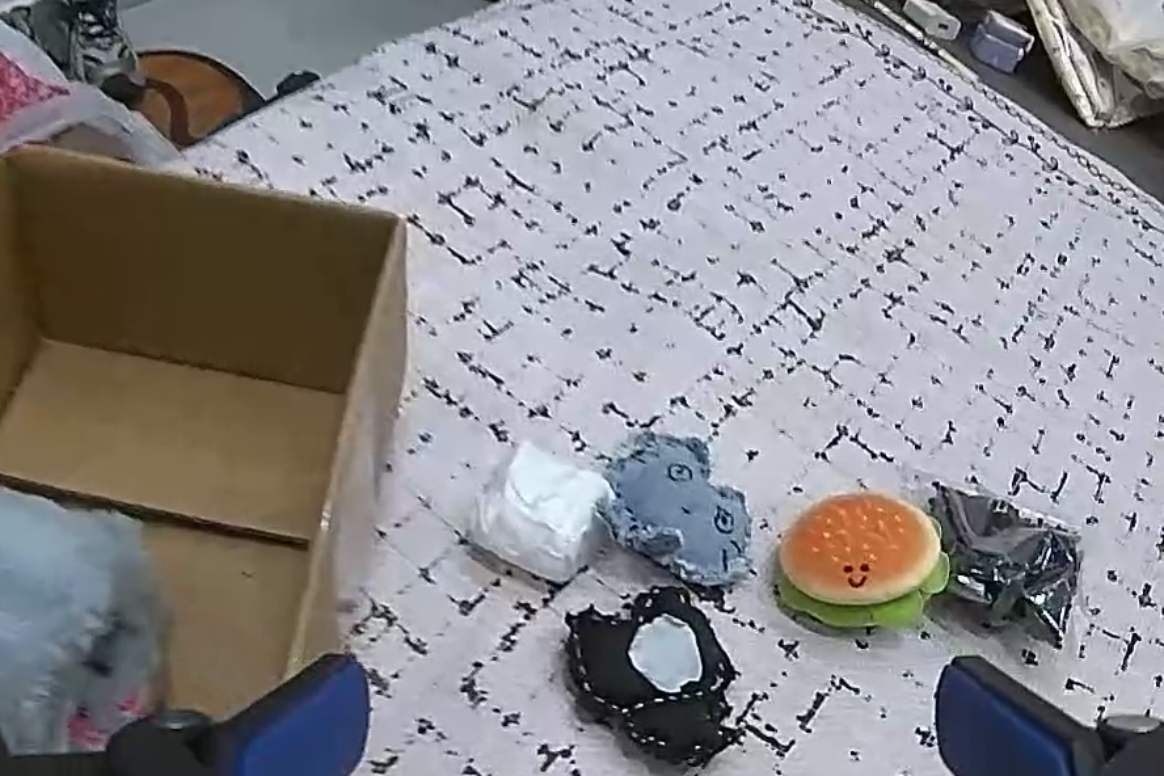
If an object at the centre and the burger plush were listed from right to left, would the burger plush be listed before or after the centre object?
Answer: before
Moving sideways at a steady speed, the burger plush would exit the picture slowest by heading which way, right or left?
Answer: left
